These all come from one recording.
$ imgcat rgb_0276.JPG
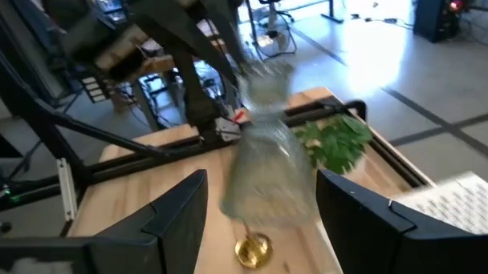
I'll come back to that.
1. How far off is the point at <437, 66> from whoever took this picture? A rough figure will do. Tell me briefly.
Approximately 2.4 m.
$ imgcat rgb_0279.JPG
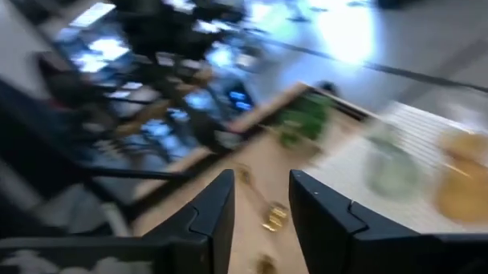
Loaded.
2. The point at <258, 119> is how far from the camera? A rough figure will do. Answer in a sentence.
I'd say 0.9 m.
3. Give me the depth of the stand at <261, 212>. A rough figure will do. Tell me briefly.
Somewhere near 0.6 m.
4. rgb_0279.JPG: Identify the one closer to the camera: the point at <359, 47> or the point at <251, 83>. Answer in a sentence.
It's the point at <359, 47>.
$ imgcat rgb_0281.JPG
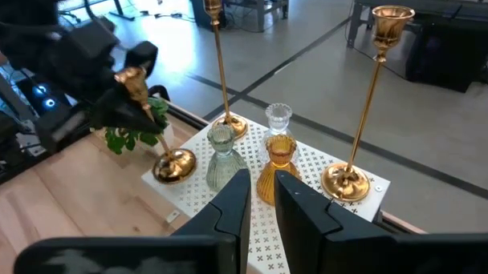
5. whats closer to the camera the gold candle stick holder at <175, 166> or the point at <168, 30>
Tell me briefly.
Looks like the gold candle stick holder at <175, 166>.
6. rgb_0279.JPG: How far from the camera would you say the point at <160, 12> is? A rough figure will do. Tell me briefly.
Looks like 0.4 m.
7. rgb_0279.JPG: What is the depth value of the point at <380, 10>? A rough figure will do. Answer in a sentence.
I'd estimate 3.1 m.
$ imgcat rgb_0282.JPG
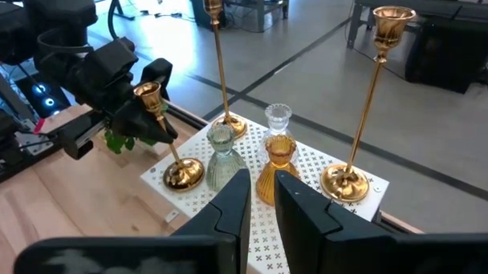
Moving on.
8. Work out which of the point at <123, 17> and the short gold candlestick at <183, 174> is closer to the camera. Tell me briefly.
The short gold candlestick at <183, 174>, I think.
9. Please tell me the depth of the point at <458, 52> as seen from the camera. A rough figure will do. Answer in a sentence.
It's about 2.0 m away.
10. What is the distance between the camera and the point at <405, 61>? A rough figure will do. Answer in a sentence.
That's 2.5 m.
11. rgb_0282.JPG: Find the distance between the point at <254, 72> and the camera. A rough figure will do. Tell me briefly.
2.6 m, roughly.
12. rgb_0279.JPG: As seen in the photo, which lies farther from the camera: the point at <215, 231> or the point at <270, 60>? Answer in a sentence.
The point at <270, 60> sits farther back.
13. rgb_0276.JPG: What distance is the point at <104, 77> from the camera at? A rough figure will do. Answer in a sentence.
It's 0.2 m away.
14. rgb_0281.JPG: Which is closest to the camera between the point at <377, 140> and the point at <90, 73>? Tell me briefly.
Closer: the point at <90, 73>
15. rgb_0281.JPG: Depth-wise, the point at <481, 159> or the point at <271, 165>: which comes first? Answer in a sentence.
The point at <271, 165> is nearer.
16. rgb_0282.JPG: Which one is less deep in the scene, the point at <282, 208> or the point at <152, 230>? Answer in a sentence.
The point at <282, 208> is nearer the lens.
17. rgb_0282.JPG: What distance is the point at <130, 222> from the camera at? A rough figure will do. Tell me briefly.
About 0.5 m.
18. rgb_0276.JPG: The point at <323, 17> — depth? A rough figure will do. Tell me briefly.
4.5 m, roughly.
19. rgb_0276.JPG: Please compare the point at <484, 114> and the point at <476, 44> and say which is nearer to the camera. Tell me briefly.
Should be the point at <484, 114>.
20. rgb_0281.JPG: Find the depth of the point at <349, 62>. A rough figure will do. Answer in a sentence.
It's roughly 2.6 m from the lens.
